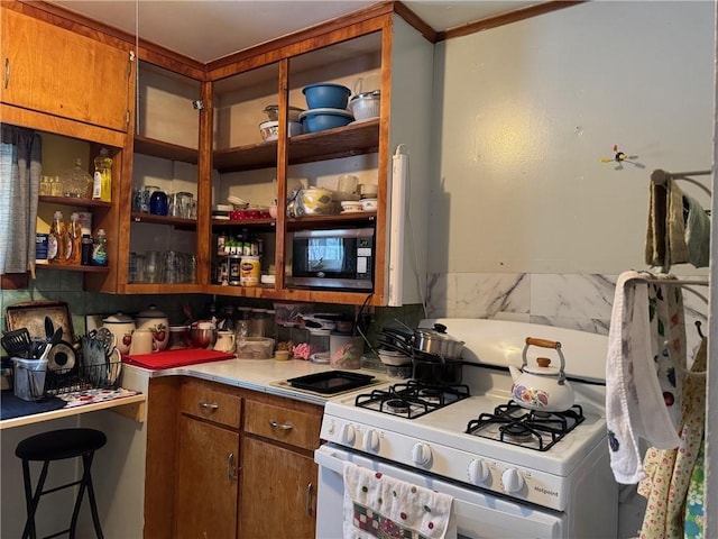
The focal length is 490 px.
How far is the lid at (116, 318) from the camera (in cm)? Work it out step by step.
Endpoints: (102, 320), (134, 320)
Real size: about 16.5 cm
Size in pixels = 134 - 102 = 32 px
Depth = focal length * real size / size in pixels = 490 * 16.5 / 32 = 252.7 cm
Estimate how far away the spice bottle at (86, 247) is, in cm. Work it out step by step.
Endpoints: (87, 233), (86, 265)
Real size: about 15.1 cm
Size in pixels = sqrt((87 - 86)^2 + (265 - 233)^2) = 32 px
Depth = focal length * real size / size in pixels = 490 * 15.1 / 32 = 231.2 cm
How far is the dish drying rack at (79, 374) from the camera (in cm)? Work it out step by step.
Endpoints: (46, 378), (122, 369)
Real size: about 35.1 cm
Size in pixels = sqrt((122 - 46)^2 + (378 - 369)^2) = 77 px
Depth = focal length * real size / size in pixels = 490 * 35.1 / 77 = 223.4 cm
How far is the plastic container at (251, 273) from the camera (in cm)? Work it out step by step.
Endpoints: (250, 256), (250, 286)
Real size: about 16.1 cm
Size in pixels = 286 - 256 = 30 px
Depth = focal length * real size / size in pixels = 490 * 16.1 / 30 = 263.0 cm
